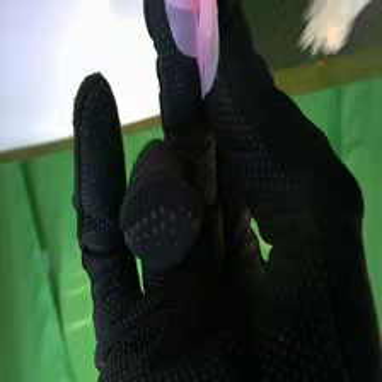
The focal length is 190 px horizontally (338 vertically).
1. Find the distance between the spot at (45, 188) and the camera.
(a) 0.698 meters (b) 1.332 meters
a
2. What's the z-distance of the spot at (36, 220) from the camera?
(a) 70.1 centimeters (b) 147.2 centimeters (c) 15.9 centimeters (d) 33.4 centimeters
a
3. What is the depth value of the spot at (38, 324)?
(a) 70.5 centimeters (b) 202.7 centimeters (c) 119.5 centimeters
a
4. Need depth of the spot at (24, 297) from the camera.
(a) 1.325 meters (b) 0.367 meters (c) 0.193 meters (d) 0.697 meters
d
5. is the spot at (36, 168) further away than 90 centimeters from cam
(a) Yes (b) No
b
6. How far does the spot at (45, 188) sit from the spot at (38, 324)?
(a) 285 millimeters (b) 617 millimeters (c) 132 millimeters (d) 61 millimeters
a
